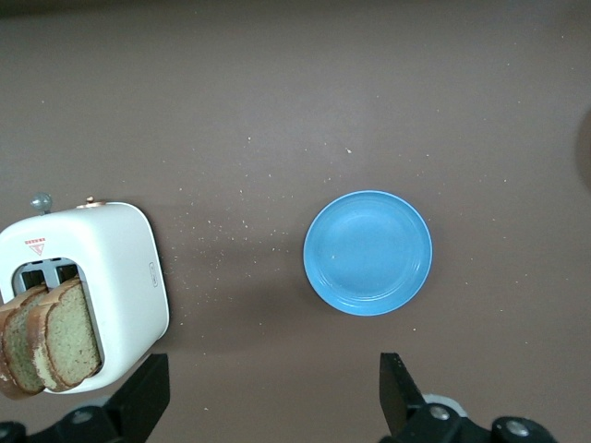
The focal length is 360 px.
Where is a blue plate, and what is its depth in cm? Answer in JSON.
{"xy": [367, 248], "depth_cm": 56.6}
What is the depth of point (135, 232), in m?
0.506
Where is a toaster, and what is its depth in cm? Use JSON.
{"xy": [102, 242], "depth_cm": 42.5}
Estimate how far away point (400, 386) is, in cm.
12.0
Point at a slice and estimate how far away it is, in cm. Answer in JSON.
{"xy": [62, 341], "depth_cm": 37.4}
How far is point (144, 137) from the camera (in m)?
0.549
